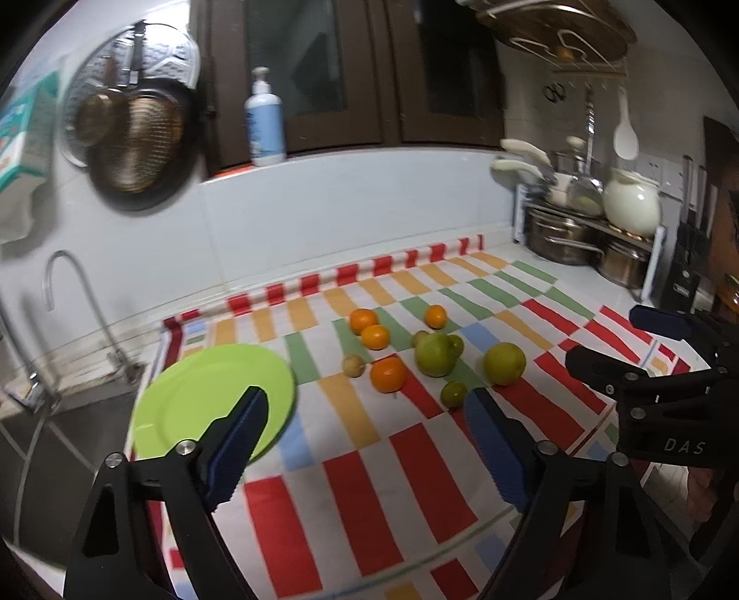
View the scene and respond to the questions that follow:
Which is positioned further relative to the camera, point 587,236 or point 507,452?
point 587,236

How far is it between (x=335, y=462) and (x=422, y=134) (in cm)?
64.7

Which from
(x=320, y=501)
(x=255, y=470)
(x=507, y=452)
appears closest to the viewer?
(x=507, y=452)

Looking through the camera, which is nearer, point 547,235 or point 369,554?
point 369,554

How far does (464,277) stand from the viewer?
53.2 cm

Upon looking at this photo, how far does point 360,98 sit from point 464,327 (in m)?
0.492

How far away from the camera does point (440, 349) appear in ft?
0.980

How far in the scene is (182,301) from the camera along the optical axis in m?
0.445

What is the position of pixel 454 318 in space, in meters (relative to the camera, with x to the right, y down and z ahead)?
(0.134, 0.006, 0.418)

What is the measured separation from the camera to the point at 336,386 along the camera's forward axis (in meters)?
0.321

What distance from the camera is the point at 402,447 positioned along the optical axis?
0.244 m

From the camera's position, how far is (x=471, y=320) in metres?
0.409

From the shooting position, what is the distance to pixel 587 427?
21.6 cm

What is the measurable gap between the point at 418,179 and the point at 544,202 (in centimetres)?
34.8

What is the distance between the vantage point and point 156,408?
273mm

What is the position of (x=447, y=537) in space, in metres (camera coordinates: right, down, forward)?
(0.062, 0.172, 0.162)

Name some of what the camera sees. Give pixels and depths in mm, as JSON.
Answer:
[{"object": "plate", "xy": [203, 402], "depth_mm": 296}]

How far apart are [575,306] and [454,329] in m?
0.247
